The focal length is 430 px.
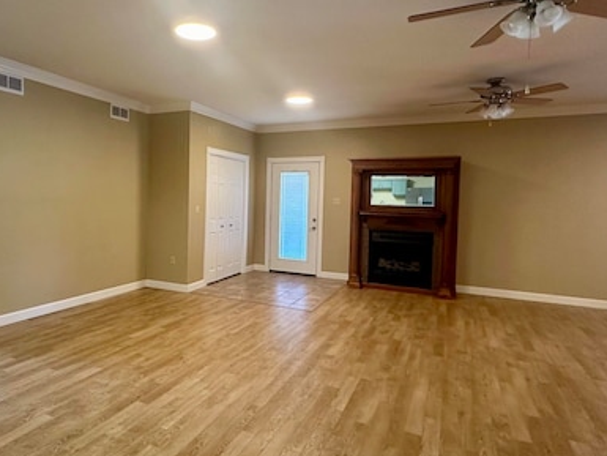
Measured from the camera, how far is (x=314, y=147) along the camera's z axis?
23.8 ft

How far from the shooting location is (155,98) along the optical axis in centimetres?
527

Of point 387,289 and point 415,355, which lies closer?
point 415,355

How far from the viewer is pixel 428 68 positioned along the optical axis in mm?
4244

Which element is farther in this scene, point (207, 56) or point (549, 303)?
point (549, 303)

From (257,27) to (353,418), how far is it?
2744 millimetres

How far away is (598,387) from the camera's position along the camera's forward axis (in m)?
3.56

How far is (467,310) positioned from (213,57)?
4.24 m

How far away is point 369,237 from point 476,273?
155 cm

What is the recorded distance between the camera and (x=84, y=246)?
15.8 ft

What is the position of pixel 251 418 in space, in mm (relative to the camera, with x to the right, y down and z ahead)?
(-339, 1159, 2633)

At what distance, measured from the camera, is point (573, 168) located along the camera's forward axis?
241 inches

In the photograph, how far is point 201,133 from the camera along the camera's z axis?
5.86 meters

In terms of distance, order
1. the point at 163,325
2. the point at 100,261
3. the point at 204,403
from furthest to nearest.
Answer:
1. the point at 100,261
2. the point at 163,325
3. the point at 204,403

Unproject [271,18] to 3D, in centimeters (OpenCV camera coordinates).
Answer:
(-24, -146, 293)

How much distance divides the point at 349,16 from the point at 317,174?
4.34m

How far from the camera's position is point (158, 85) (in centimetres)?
466

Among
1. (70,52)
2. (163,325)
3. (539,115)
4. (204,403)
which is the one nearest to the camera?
(204,403)

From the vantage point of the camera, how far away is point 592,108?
19.6ft

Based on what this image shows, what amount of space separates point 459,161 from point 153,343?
468 cm

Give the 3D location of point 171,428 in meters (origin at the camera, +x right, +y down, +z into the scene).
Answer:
(-0.79, 1.16, 2.45)

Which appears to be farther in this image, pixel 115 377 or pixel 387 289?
pixel 387 289

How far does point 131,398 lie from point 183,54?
2.81 metres
